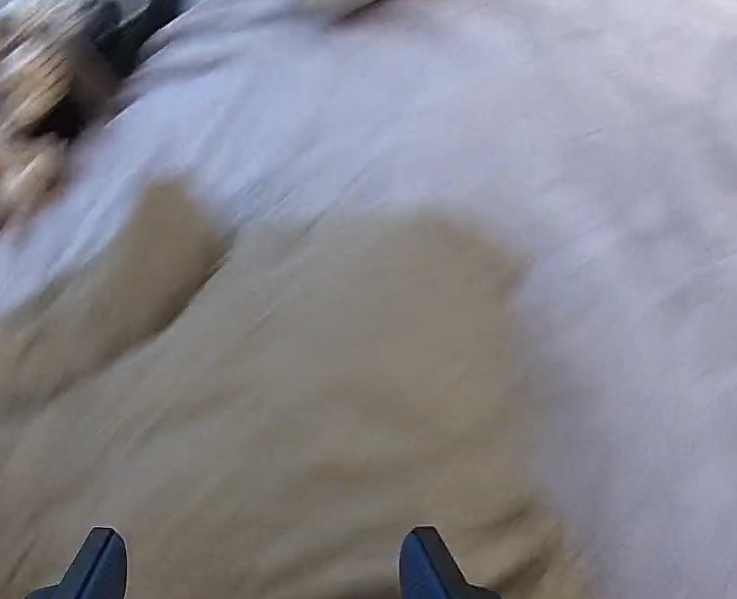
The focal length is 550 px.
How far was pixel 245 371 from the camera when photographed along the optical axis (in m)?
0.26

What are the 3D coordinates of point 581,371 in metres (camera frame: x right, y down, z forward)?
(0.090, 0.026, 0.216)

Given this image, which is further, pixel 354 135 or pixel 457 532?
pixel 354 135

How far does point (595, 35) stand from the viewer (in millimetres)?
322

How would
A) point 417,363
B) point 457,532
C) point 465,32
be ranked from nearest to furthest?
point 457,532, point 417,363, point 465,32

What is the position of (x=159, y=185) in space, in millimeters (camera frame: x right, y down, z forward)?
(-131, -78, 333)

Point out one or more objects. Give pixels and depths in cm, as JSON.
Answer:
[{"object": "coat", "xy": [274, 434], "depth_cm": 23.6}]

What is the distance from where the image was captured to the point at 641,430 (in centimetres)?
19.1

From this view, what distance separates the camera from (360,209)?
334 mm

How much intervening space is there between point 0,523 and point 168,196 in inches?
9.25

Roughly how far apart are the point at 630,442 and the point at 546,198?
0.13 meters

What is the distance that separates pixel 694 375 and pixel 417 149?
0.22 metres

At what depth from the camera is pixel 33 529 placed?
23.5 cm

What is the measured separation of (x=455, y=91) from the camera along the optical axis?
360 mm

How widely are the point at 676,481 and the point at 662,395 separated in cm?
3.4

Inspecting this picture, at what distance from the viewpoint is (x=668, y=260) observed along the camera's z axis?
0.22m

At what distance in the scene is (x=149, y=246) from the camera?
317 millimetres

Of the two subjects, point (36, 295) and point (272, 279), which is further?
point (36, 295)
